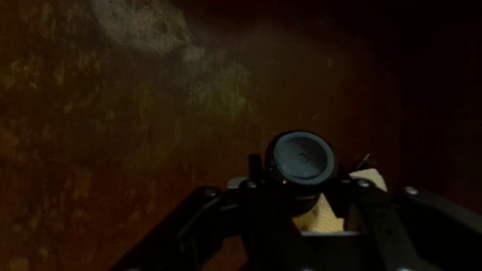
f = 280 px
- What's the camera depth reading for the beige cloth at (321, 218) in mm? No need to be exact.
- About 283 millimeters
